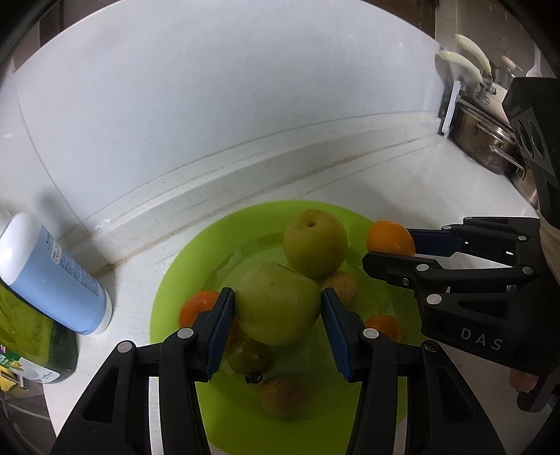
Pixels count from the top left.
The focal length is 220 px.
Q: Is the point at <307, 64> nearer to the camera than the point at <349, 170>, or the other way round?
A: The point at <307, 64>
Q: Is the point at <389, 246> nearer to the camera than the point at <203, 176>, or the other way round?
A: The point at <389, 246>
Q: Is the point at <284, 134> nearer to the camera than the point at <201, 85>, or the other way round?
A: The point at <201, 85>
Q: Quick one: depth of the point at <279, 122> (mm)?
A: ~213 mm
